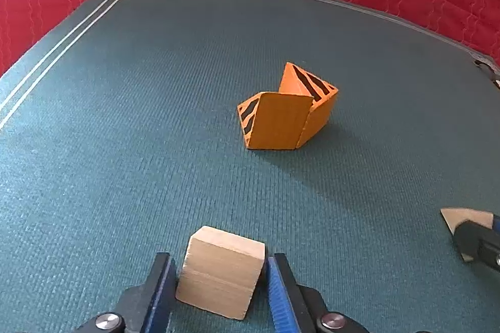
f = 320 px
> What width must the gripper clear to close on the pale wooden block at (222, 264)? Round it. Spell it out.
three centimetres
